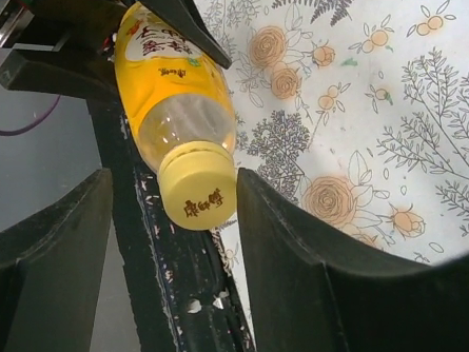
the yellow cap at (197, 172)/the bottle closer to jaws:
The yellow cap
